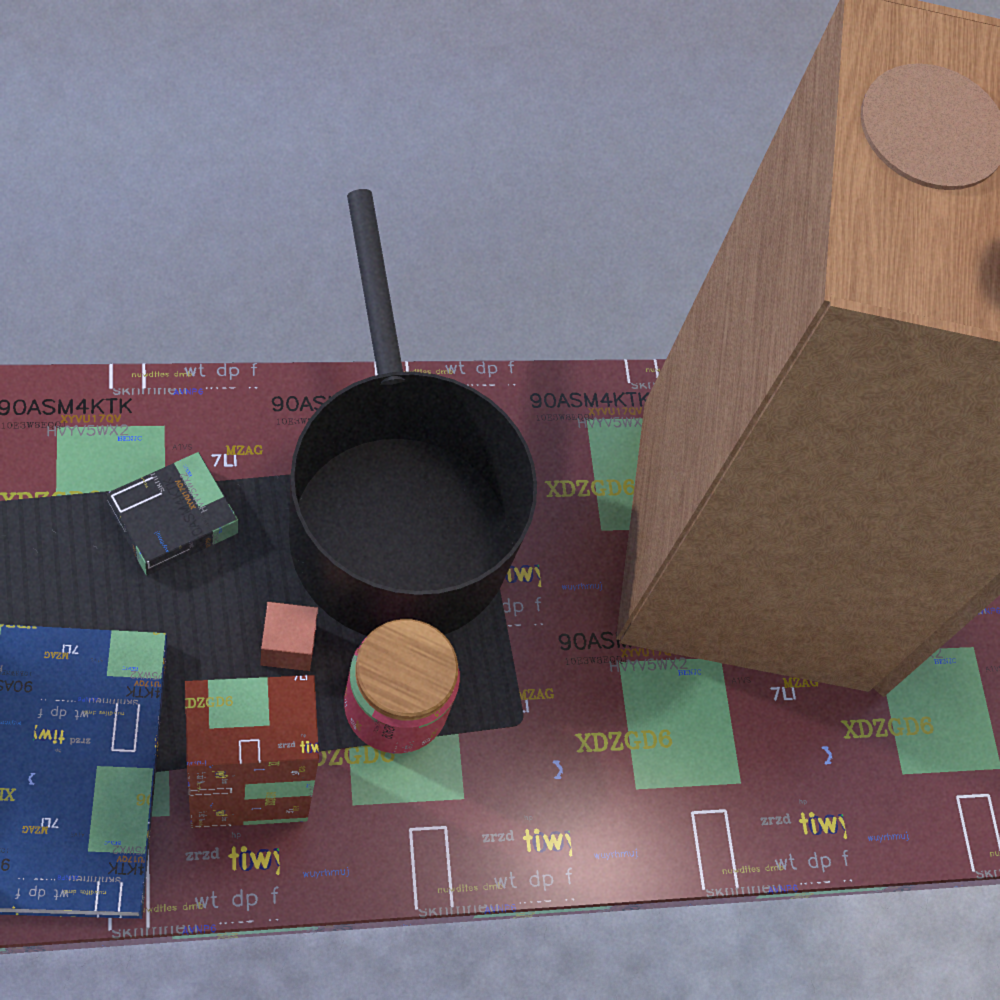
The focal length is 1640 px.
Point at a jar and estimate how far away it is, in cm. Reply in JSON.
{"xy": [401, 686], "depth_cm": 126.8}
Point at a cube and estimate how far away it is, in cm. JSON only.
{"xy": [288, 636], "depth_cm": 133.0}
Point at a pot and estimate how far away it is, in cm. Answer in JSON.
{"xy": [405, 483], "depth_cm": 144.6}
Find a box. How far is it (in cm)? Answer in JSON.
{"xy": [172, 513], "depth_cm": 137.4}
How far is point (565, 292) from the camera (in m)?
1.934
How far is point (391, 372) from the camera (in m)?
1.364
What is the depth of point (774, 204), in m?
1.118
